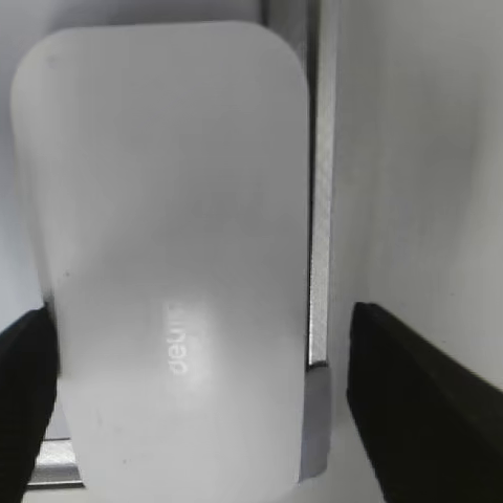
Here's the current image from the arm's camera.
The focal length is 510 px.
### Where along the depth axis is the white rounded plastic eraser at pixel x=172, y=262, counting from the camera?
A. 3 cm B. 11 cm C. 5 cm D. 7 cm
B

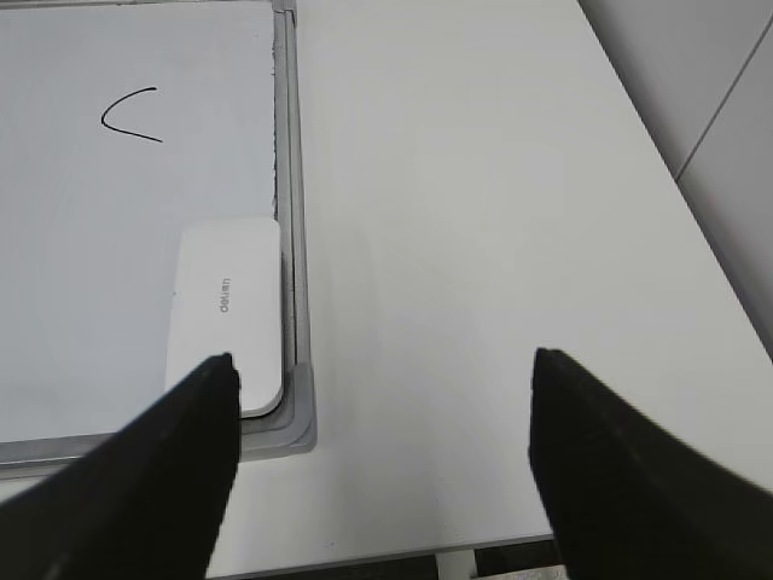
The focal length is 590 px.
### Where along the depth axis is the eraser at pixel x=228, y=312, counting from the camera?
A. 48 cm B. 23 cm C. 33 cm D. 70 cm
C

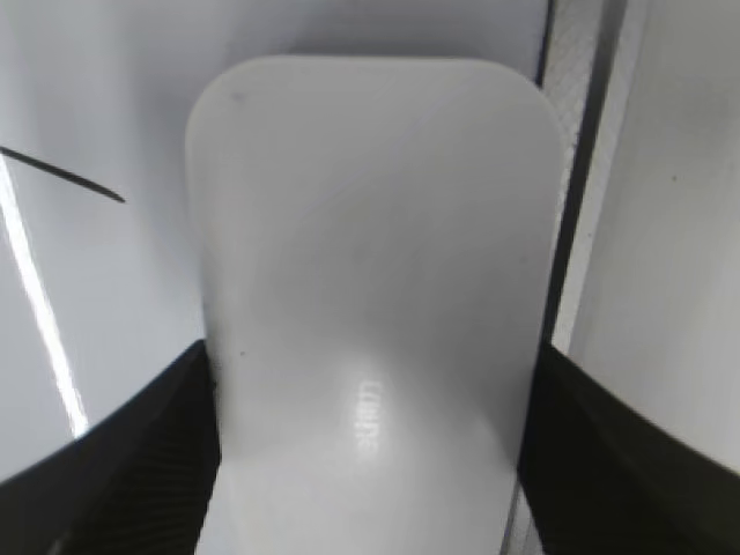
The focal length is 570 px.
### Where along the depth axis is the eraser at pixel x=370, y=231, counting from the camera?
A. 4 cm B. 22 cm C. 47 cm D. 10 cm
D

